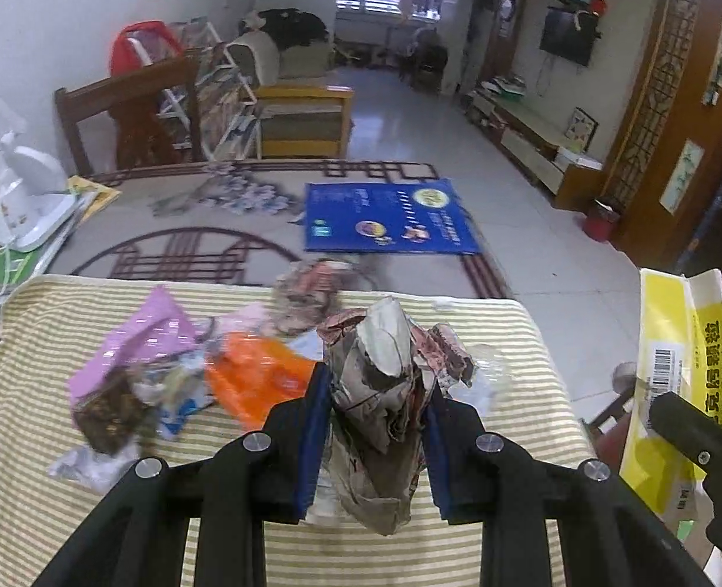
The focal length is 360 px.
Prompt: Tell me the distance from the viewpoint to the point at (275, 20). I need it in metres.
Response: approx. 2.470 metres

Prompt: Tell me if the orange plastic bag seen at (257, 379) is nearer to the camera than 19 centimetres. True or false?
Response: false

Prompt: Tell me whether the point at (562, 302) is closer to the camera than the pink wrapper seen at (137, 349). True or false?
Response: false

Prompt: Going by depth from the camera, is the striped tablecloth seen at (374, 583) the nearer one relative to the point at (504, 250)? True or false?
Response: true

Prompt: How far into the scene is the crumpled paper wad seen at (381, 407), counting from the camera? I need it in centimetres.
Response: approx. 9.6 centimetres

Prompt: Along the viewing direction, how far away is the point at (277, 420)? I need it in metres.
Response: approx. 0.089 metres

